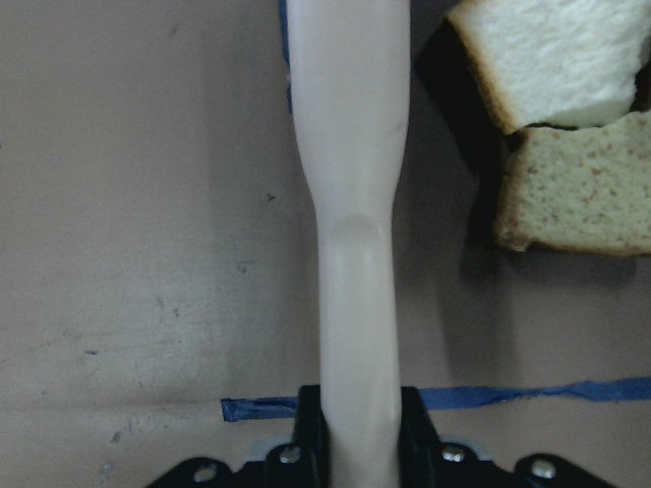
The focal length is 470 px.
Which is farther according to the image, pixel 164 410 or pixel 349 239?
pixel 164 410

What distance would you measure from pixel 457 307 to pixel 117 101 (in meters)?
0.187

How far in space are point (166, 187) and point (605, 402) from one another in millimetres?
221

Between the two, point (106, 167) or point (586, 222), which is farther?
point (106, 167)

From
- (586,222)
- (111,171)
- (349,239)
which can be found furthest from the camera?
(111,171)

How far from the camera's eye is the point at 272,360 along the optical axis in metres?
0.223

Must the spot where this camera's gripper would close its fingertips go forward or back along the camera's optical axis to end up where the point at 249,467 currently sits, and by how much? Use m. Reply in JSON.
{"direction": "back", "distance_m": 0.045}

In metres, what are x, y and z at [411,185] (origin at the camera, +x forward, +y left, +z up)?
(0.210, -0.037, 0.027)

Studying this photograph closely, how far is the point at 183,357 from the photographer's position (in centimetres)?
22.9

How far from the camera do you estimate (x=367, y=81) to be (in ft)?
0.477

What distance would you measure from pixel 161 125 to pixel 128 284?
7.9cm

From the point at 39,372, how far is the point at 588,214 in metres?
0.267

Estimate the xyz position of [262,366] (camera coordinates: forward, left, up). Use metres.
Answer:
(0.224, 0.031, -0.057)

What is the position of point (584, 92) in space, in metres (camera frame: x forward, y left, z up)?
(0.184, -0.100, 0.060)

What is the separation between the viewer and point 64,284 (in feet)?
0.774

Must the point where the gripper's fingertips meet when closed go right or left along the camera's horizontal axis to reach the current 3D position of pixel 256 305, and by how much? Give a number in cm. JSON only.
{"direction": "left", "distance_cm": 4.6}

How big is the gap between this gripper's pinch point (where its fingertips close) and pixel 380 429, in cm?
2.0

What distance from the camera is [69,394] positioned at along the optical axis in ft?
0.783

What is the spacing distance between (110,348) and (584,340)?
8.71 inches

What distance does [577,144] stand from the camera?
18.2 centimetres

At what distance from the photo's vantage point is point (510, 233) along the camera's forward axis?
18.8 centimetres

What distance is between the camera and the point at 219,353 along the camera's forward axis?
0.743ft

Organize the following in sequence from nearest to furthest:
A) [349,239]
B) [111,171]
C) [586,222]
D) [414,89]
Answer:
[349,239] → [586,222] → [414,89] → [111,171]

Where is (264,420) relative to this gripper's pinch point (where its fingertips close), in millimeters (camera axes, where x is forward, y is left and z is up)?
(65, 43, -26)

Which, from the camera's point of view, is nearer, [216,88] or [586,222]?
[586,222]

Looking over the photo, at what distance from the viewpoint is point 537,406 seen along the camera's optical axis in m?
0.208

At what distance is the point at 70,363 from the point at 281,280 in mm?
118
